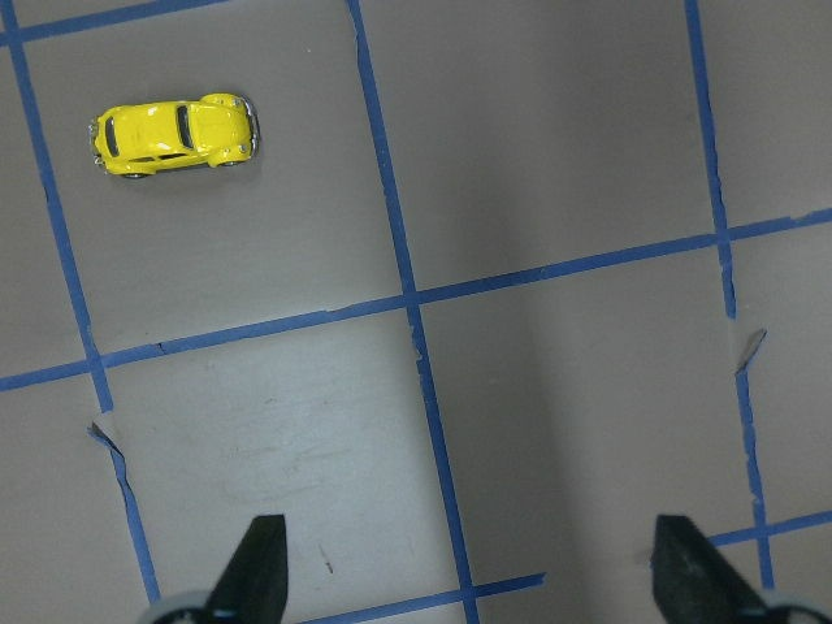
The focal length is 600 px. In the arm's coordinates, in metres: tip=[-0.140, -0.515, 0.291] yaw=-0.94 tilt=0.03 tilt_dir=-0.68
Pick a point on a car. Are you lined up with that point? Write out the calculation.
Car: pixel (173, 134)
Going straight down, the gripper lands at: (424, 351)
Gap right in the picture ≈ -0.170 m
Gap up in the picture ≈ 0.157 m
Picture right, in the arm's axes = (cos(yaw), sin(yaw)) = (cos(-0.94), sin(-0.94)) = (0.590, -0.808)
Picture up, in the arm's axes = (-sin(yaw), cos(yaw)) = (0.808, 0.590)
Move = gap right * picture right + gap up * picture up = -0.170 * (0.590, -0.808) + 0.157 * (0.808, 0.590) = (0.027, 0.230) m
Target = tip + move = (-0.140, -0.515) + (0.027, 0.230) = (-0.113, -0.285) m
Length of the move = sqrt(0.027^2 + 0.230^2) = 0.232 m
Lined up (within 0.02 m)? 0.232 >= 0.02, so no
